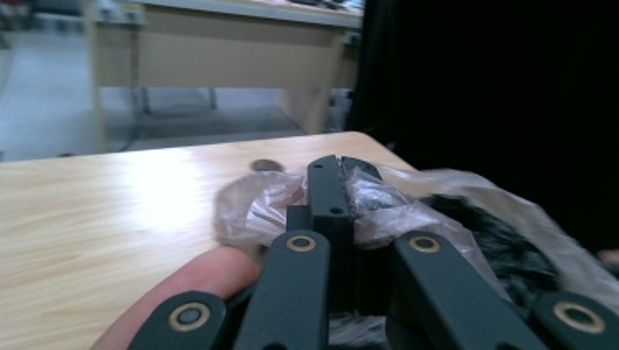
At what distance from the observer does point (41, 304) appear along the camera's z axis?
28.5cm

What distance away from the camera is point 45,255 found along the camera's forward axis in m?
0.325

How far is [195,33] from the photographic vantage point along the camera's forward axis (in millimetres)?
1518

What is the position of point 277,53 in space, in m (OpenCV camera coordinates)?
(-0.162, -0.614, 1.783)

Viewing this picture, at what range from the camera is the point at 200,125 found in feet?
6.732

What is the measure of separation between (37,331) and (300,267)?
0.990 ft

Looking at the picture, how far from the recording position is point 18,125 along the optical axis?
1.662 meters

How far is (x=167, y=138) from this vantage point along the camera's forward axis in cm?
183.7

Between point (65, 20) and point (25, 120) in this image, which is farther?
point (65, 20)

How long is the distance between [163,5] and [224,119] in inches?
34.36

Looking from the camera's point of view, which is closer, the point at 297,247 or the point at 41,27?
the point at 297,247

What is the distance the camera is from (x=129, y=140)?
5.654ft

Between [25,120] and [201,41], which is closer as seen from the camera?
[201,41]

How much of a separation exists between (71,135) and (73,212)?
1.587 meters

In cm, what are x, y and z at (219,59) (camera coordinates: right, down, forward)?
(-41.7, -53.6, 164.2)

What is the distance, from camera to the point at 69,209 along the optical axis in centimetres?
38.2

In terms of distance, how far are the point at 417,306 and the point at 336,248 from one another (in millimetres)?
24

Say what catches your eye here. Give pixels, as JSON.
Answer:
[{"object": "clear plastic bag", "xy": [387, 216]}]
